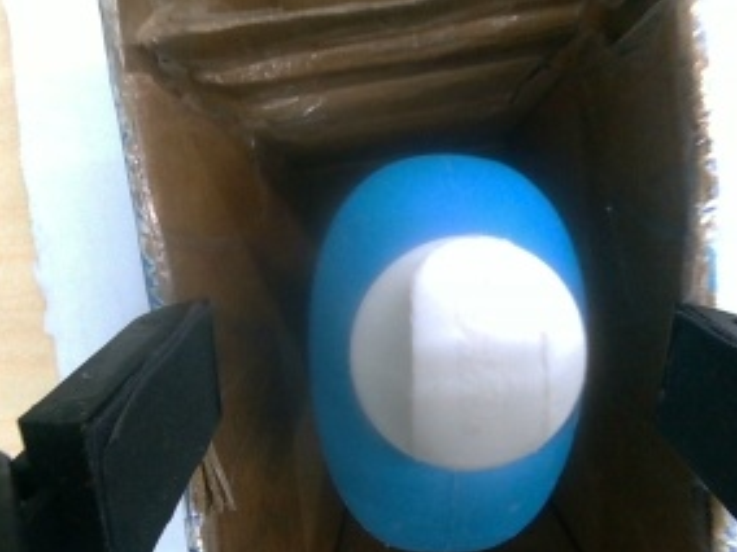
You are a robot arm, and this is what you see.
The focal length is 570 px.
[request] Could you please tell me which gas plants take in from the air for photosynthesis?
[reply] Plants take in carbon dioxide for photosynthesis.
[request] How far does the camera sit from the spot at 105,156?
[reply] 28.3 cm
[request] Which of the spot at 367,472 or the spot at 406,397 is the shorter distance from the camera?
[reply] the spot at 406,397
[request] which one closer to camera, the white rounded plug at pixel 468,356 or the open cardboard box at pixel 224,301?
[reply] the white rounded plug
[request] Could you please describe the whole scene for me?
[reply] The view looks down into an open brown cardboard box that holds a blue bottle with a round white cap. Dark gripper fingers show at the left and right edges. Part of a light wood-coloured surface and something white can be seen on the left.
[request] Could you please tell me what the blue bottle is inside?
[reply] An open cardboard box.
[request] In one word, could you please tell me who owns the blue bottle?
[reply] Unknown; I can't tell from the photo.
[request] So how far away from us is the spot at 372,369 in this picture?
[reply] 7.3 cm
